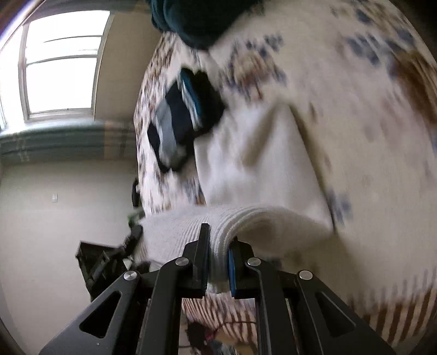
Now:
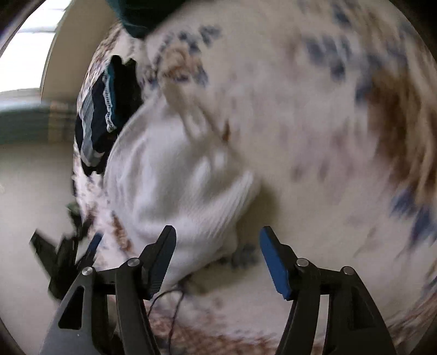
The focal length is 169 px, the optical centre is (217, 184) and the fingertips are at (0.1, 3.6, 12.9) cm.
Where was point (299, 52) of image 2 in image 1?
[345, 48]
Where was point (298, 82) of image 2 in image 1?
[351, 69]
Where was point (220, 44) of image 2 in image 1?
[286, 48]
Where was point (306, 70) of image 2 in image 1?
[354, 61]
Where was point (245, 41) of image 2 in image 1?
[305, 45]
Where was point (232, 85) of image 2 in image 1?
[308, 79]
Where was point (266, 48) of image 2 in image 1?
[322, 48]
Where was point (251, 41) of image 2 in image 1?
[309, 44]
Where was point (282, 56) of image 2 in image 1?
[335, 53]
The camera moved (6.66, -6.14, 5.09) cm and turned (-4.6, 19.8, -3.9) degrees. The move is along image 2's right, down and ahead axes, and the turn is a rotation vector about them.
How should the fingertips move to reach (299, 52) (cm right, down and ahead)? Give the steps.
Same point in image 1: (345, 48)
Lens distortion: too large to triangulate
Depth: about 13.6 cm
Right of the camera: about 9.7 cm
Down from the camera: about -15.8 cm
Offset = (right, down, depth) - fingertips = (9.7, -15.8, 13.6) - (0.1, 3.6, 12.9) = (9.6, -19.4, 0.7) cm
Between the fingers? no
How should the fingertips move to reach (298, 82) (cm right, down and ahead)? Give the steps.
Same point in image 1: (351, 69)
Lens distortion: too large to triangulate
Depth: about 14.0 cm
Right of the camera: about 8.6 cm
Down from the camera: about -10.9 cm
Offset = (right, down, depth) - fingertips = (8.6, -10.9, 14.0) - (0.1, 3.6, 12.9) = (8.5, -14.5, 1.1) cm
Between the fingers? no
